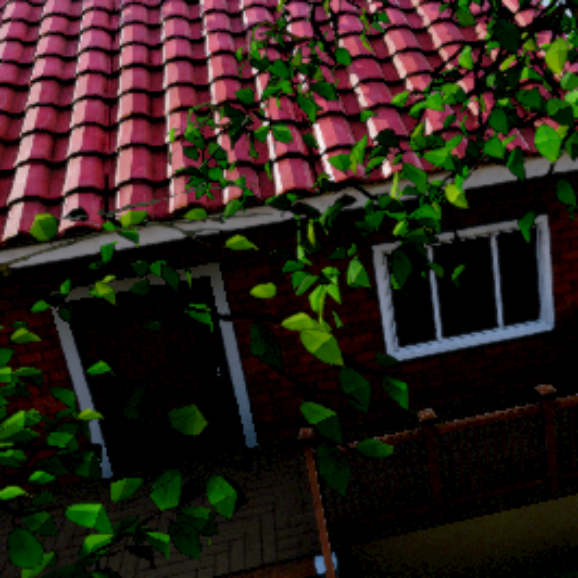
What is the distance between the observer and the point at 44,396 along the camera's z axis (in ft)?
25.6

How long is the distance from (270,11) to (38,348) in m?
4.93

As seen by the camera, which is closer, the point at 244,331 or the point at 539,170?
the point at 539,170

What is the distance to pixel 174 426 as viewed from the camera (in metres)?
0.91

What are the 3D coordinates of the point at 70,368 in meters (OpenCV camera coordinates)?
(-2.27, 0.82, 7.68)

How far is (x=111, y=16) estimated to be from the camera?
9.10 metres

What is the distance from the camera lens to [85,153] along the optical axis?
719 cm

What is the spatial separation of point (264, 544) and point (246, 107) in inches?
175

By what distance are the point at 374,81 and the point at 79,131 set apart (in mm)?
3163

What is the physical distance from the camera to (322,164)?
6827 millimetres

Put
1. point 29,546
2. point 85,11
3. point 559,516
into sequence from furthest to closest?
point 85,11, point 559,516, point 29,546

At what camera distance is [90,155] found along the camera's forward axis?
7.18 m

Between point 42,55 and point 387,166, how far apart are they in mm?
4528

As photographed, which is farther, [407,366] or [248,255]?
[407,366]

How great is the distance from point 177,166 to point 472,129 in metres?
2.99

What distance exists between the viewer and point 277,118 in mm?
7182

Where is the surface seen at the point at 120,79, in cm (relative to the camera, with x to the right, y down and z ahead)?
(-188, -240, 807)

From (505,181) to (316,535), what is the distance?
4.11m

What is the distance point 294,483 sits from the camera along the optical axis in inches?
288

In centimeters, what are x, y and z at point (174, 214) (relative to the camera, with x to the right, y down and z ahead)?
(-103, -71, 657)

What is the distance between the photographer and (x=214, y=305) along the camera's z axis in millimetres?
7626

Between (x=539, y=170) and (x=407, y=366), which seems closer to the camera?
(x=539, y=170)

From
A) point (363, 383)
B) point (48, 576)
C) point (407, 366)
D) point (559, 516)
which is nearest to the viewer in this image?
point (48, 576)
